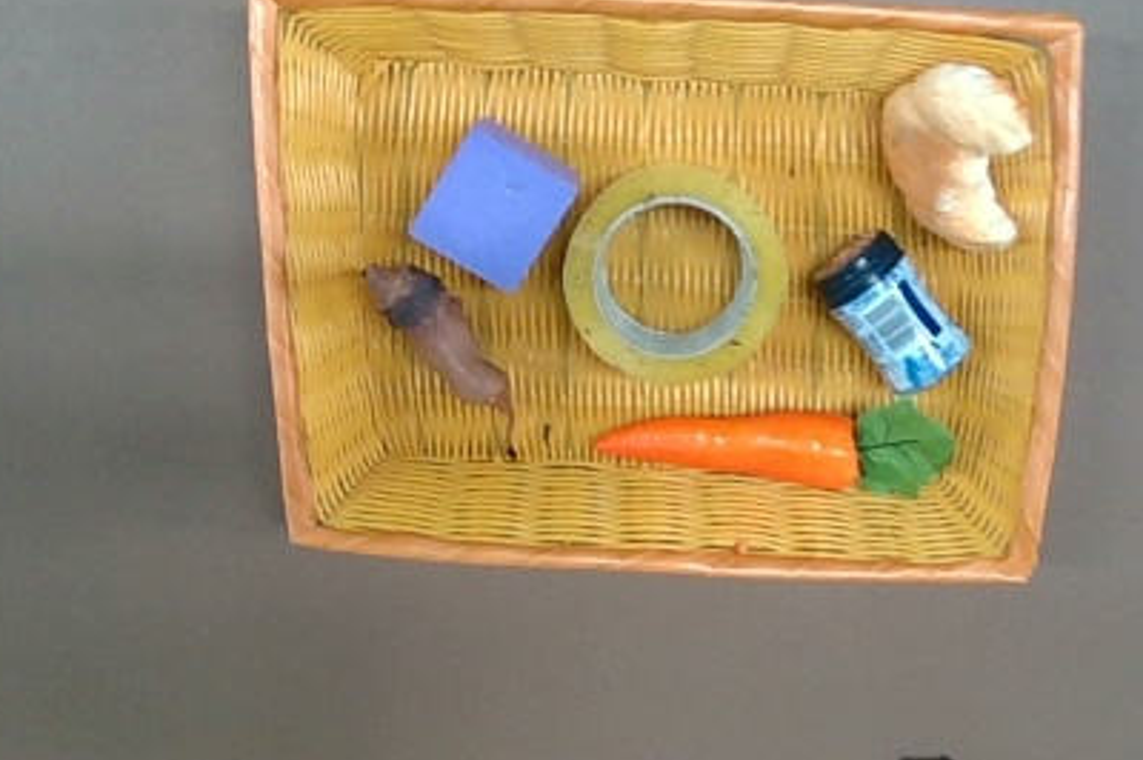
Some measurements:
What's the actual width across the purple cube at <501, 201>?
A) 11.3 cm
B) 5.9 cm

B)

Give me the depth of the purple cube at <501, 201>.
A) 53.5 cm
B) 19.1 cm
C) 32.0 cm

A)

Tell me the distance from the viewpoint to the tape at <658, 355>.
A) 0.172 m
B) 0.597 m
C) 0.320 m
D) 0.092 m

B)

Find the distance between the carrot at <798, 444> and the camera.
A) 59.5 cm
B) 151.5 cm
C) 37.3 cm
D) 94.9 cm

A)

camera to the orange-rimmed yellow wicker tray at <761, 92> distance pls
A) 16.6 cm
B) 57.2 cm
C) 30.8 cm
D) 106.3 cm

B)

